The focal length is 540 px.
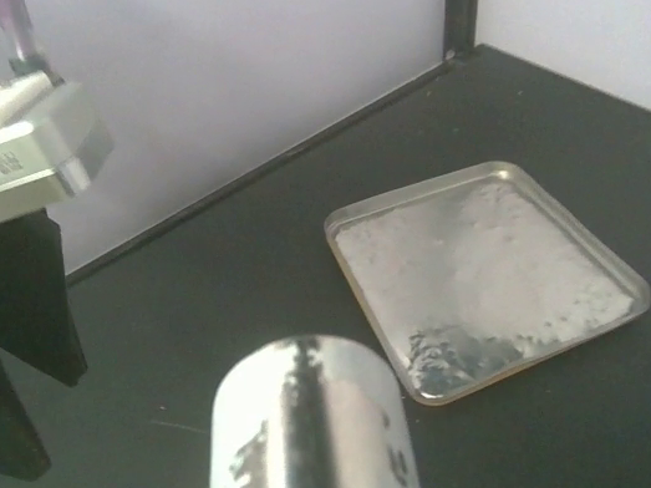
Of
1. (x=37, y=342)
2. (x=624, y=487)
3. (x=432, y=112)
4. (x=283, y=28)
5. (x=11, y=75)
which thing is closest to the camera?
(x=37, y=342)

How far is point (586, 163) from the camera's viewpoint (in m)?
0.491

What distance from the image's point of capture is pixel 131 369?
1.300ft

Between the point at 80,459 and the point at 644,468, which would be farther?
the point at 80,459

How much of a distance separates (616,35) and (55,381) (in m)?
0.598

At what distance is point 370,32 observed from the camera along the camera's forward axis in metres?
0.609

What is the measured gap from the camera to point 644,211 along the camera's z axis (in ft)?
1.455

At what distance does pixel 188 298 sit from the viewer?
1.432 feet

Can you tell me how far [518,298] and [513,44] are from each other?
38.1cm

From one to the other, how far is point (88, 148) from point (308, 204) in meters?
0.347

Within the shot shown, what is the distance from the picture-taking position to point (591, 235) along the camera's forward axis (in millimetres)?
410

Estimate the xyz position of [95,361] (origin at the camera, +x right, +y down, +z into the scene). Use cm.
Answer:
(-17.5, 8.9, 40.5)

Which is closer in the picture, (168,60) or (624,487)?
(624,487)

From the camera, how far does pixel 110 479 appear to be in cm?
34.1

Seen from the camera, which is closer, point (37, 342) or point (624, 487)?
point (37, 342)

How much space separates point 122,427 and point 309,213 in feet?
0.762

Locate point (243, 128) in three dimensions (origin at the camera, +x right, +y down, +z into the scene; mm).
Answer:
(-88, -123, 570)

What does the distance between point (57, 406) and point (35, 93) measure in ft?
0.994

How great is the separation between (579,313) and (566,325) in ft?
0.047

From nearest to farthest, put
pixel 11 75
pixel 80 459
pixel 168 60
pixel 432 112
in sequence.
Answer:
pixel 80 459 < pixel 11 75 < pixel 168 60 < pixel 432 112

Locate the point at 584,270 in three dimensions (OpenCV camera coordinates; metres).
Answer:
(0.191, 0.020, 0.402)

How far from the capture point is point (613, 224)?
17.23 inches

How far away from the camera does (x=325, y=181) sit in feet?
1.695
